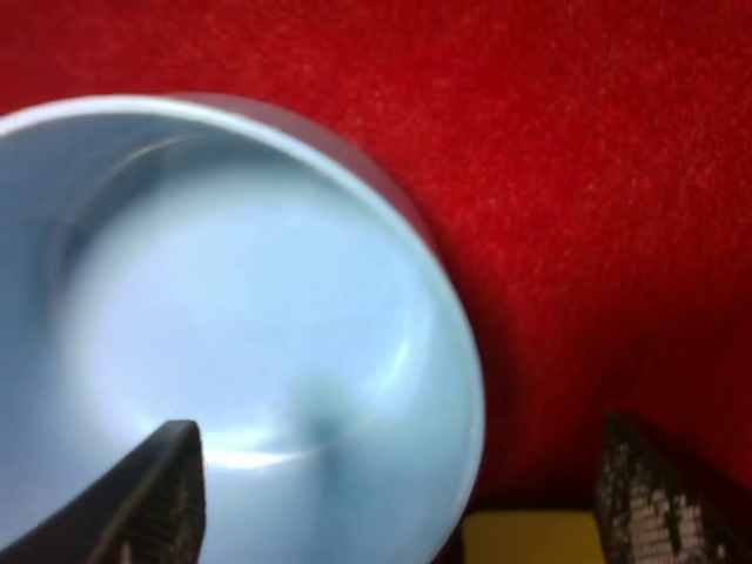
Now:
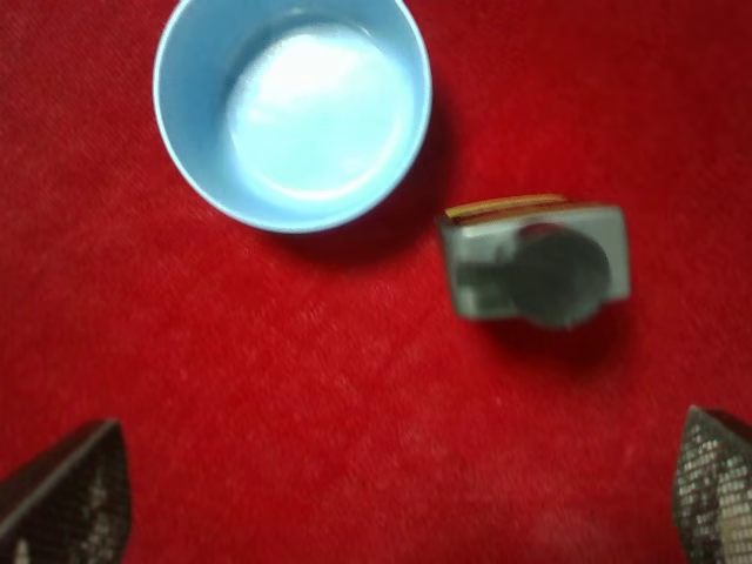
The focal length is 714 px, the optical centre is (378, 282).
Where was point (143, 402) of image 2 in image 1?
out of view
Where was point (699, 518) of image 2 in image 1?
on the gripper
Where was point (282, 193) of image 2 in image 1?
hidden
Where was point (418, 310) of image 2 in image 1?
out of view
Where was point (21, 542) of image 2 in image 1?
on the gripper
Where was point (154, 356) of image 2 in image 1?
out of view
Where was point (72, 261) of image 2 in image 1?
out of view
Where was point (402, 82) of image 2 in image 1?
[421, 301]
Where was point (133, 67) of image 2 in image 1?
out of view
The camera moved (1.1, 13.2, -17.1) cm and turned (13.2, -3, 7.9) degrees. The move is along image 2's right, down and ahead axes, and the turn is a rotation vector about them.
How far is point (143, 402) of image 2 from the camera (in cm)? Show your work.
Match in image 1: out of view, so can't triangulate
Depth by eye ≈ 36.9 cm
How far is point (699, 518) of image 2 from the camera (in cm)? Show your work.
Match in image 1: it moves with the camera, so can't triangulate
Depth by eye ≈ 11.9 cm
